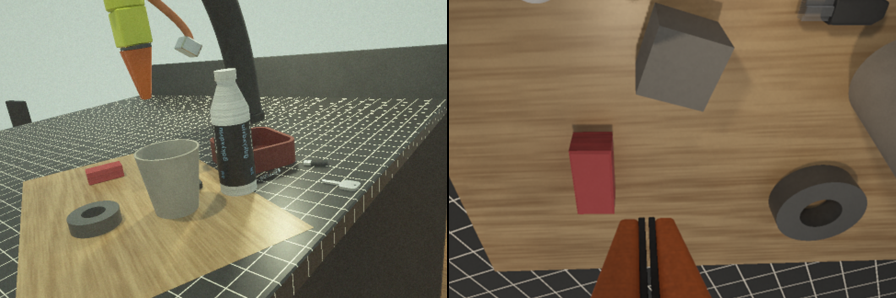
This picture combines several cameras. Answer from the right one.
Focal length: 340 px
Query: So how far away from us is the plug at pixel x=843, y=8 in this picture?
Result: Approx. 18.3 cm
Query: how far ahead of the gripper tips is the roll of tape at pixel x=821, y=215 along its axis
Result: Approx. 11.9 cm
Query: Checking alignment with the plug at pixel x=843, y=8: does the arm go left or right?
Result: Right
Query: Is the roll of tape at pixel x=821, y=215 located at the right of the gripper, in this picture?
Result: Yes
